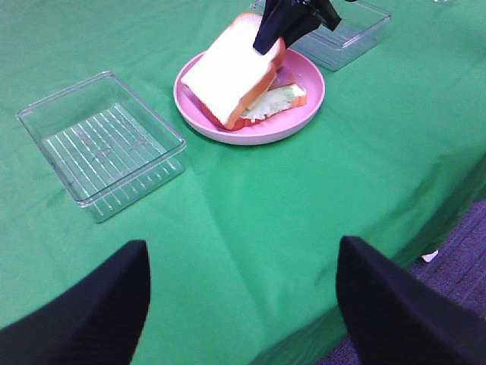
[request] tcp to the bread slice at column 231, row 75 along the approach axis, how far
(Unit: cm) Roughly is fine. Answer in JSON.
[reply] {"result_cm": 39}
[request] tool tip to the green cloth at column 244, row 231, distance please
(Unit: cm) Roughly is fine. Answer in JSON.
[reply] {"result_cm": 29}
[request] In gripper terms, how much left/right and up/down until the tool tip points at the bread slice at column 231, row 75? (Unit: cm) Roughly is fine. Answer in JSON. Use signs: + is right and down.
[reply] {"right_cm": -1, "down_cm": -1}
